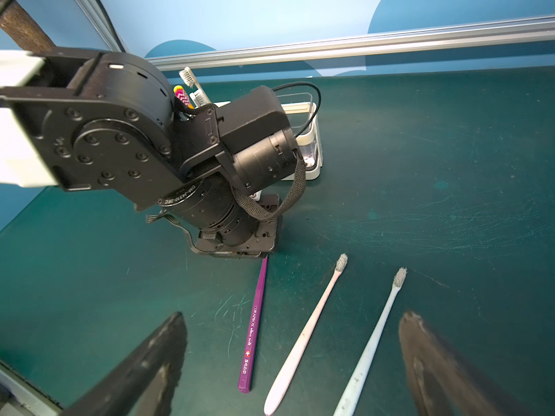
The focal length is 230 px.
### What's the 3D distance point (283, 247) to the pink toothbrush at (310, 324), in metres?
Looks like 0.109 metres.

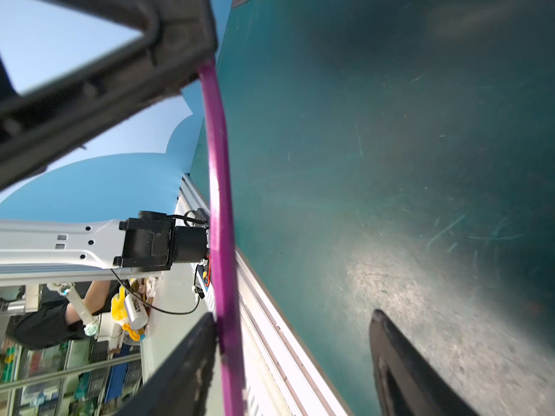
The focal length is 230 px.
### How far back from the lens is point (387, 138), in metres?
Its depth is about 0.195 metres.

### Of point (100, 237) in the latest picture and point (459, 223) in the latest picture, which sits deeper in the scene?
Point (100, 237) in the latest picture.

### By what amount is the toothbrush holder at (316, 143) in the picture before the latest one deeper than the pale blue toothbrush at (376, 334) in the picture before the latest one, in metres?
By about 0.126 metres.

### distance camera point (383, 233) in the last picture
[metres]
0.190 metres or so.

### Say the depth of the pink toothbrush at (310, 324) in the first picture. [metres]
0.298 metres from the camera.

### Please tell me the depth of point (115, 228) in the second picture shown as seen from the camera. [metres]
Roughly 0.352 metres.

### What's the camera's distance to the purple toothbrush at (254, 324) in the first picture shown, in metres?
I'd estimate 0.313 metres.

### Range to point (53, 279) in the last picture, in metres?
I'd estimate 0.620 metres.

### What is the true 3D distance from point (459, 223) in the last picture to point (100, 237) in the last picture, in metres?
It's about 0.415 metres.

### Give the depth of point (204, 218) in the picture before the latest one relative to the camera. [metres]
Around 0.230 metres.

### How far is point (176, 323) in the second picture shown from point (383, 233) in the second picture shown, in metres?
Close to 0.555 metres.

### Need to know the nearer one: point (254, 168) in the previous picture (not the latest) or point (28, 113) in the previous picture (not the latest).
Point (28, 113) in the previous picture (not the latest) is closer.

